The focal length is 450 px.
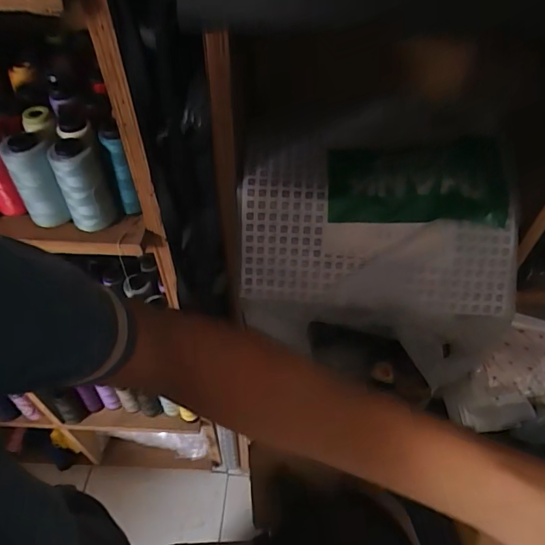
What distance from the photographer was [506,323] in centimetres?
51.1

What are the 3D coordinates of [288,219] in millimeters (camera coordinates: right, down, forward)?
(18, -58, 501)

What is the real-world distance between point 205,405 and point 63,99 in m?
0.429

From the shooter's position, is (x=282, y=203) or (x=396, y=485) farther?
(x=282, y=203)

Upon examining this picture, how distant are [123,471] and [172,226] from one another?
3.178 feet

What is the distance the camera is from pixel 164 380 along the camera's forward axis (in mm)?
306

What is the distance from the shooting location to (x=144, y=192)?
52.0 cm

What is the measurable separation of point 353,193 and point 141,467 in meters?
1.108

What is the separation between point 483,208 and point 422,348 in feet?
0.570

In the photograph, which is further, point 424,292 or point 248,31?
point 424,292

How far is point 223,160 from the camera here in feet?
1.596

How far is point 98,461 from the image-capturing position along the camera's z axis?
1.252 metres

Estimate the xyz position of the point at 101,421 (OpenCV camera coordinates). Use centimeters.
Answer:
(-39.5, 34.4, 104.5)

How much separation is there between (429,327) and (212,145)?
0.316m

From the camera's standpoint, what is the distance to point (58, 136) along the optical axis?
0.506 meters

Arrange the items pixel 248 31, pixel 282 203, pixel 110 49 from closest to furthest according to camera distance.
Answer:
pixel 248 31 → pixel 110 49 → pixel 282 203

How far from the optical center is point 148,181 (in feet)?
1.660

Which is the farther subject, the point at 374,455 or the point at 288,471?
the point at 288,471

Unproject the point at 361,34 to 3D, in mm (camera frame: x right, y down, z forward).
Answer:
(65, -173, 332)

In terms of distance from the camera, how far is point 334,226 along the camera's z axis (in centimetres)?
50.0

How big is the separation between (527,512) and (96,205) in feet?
1.609

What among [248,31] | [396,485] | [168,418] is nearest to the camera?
[396,485]

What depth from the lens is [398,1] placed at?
30.3cm
